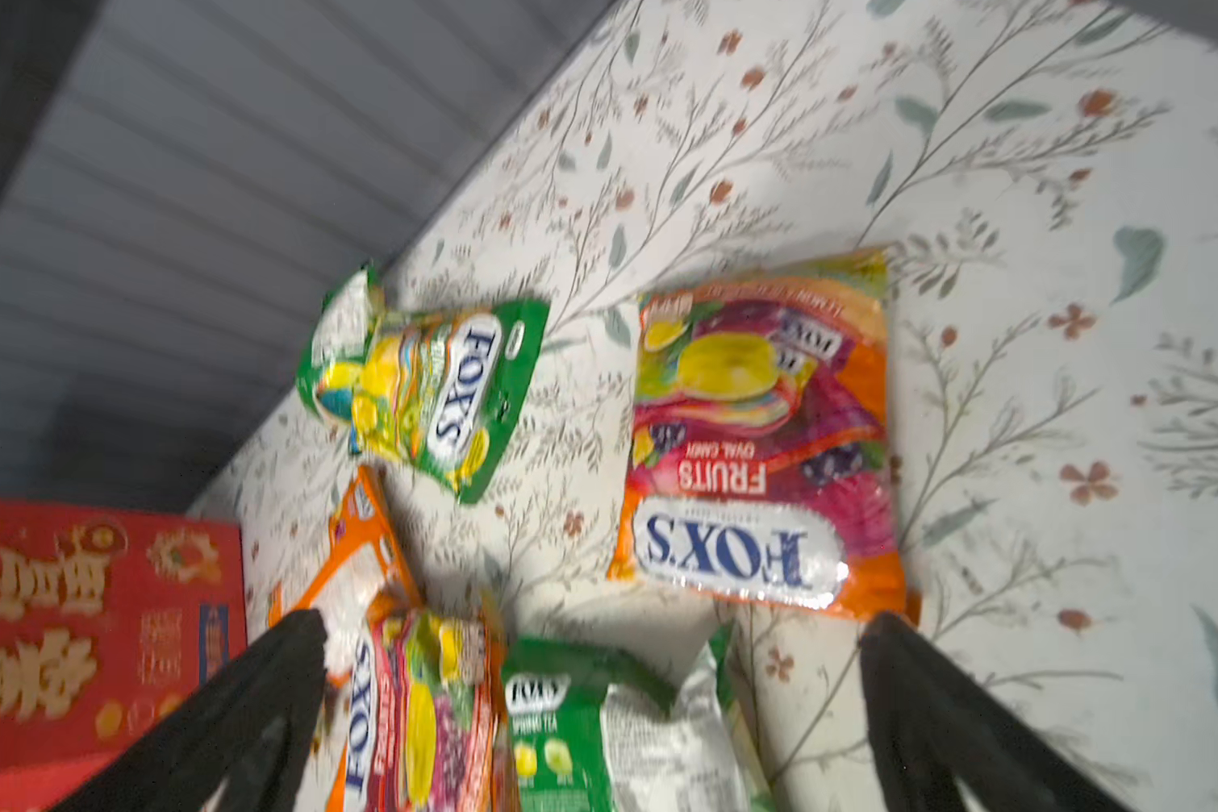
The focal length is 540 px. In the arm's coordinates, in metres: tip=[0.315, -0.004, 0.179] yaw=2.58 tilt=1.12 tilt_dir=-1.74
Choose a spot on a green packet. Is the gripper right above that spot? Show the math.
Green packet: pixel (628, 751)
Spot straight below the gripper: (865, 657)
Error right in the picture ~ -0.079 m
Error up in the picture ~ -0.030 m
Picture right, in the arm's axes = (cos(yaw), sin(yaw)) = (cos(2.58), sin(2.58)) = (-0.846, 0.533)
Picture up, in the arm's axes = (-sin(yaw), cos(yaw)) = (-0.533, -0.846)
Move = error right * picture right + error up * picture up = -0.079 * (-0.846, 0.533) + (-0.030) * (-0.533, -0.846) = (0.083, -0.017) m
Goal = tip + move = (0.315, -0.004) + (0.083, -0.017) = (0.398, -0.021) m
Distance to move = sqrt(0.083**2 + (-0.017)**2) = 0.085 m
Lined up (within 0.02 m)? 0.085 >= 0.02, so no
